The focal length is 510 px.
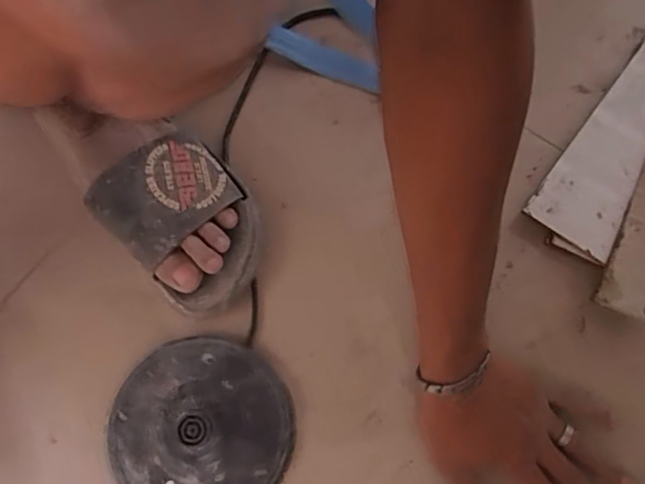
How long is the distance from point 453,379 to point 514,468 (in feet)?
0.30

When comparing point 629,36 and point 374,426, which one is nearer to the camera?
point 374,426

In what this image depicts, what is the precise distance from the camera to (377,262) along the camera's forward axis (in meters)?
0.46

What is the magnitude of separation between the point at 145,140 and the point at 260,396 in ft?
0.78

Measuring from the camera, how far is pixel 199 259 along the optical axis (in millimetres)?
437

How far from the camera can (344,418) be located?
425mm

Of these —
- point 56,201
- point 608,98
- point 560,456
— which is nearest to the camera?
point 560,456

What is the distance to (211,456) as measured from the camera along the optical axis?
40.2 cm

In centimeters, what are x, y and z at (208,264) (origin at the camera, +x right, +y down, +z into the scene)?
(-9.6, 2.1, 43.7)

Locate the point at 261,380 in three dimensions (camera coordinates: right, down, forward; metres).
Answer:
(-0.051, 0.118, 0.423)

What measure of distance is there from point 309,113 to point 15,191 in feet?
1.03

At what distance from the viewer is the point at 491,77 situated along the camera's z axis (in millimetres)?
280

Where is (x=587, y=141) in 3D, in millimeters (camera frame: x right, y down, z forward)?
(237, -87, 464)

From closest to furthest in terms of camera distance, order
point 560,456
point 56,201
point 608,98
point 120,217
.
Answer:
point 560,456
point 120,217
point 608,98
point 56,201

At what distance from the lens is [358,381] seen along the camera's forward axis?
43.3 centimetres

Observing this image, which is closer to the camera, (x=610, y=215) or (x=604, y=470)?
(x=604, y=470)

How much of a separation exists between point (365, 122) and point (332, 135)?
34 mm

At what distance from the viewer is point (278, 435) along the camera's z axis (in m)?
0.41

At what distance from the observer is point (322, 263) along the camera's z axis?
46.8cm

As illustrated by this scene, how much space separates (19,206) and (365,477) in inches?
17.34

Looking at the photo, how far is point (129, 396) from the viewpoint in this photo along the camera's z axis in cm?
42.5

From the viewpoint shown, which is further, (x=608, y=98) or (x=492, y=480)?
(x=608, y=98)

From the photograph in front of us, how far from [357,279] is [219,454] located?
0.619 ft
